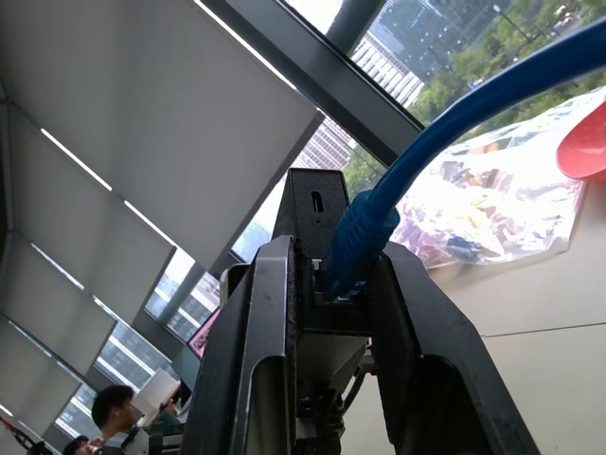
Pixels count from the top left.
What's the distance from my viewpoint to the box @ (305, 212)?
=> 11.0 cm
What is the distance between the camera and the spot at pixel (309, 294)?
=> 9.3 cm
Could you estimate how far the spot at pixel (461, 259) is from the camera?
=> 47.8 cm
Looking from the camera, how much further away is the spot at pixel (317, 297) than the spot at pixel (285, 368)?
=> 3.1 cm
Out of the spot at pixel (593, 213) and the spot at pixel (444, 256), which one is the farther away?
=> The spot at pixel (444, 256)
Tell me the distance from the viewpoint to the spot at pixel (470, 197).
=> 50.1 cm
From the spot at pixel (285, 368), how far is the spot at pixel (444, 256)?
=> 48.8 cm
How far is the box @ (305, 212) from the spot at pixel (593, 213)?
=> 37.9 cm
